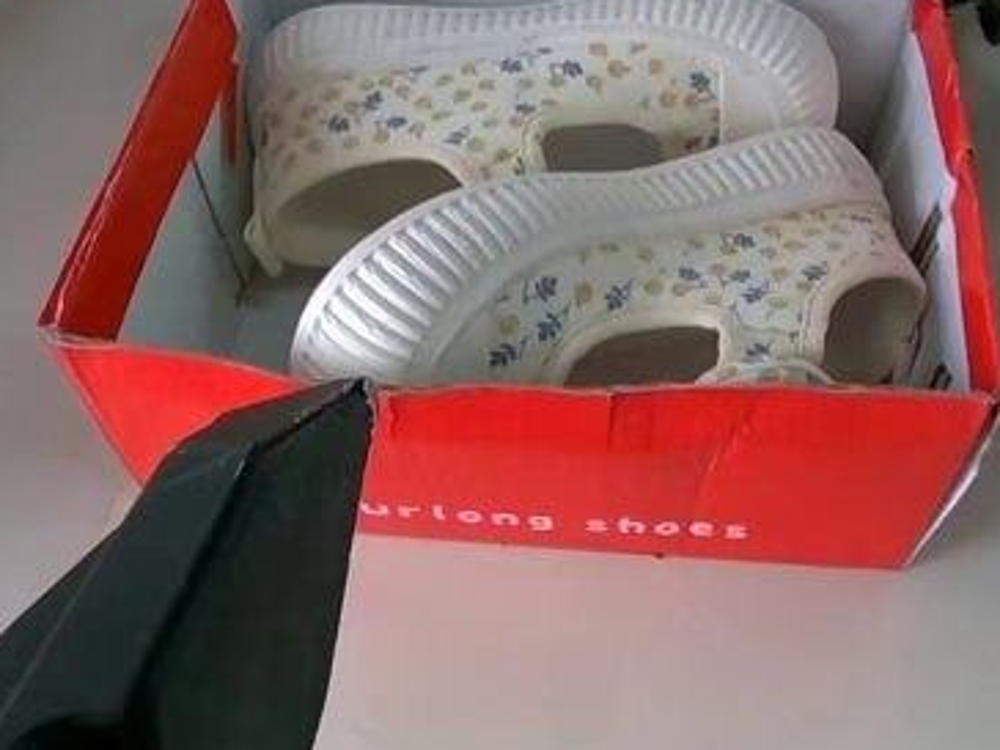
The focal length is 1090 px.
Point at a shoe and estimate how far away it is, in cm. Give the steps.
Pixel: (385, 105)
Opposite edges: (257, 155), (787, 7)
Span in pixels = √((787 − 257)² + (155 − 7)²) = 550 px
True span ≈ 14.9 cm
Distance from the camera = focal length × true span / span in pixels = 1090 × 14.9 / 550 = 29.5 cm
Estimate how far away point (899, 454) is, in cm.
23.0
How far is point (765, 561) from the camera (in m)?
0.272
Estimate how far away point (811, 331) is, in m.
0.249
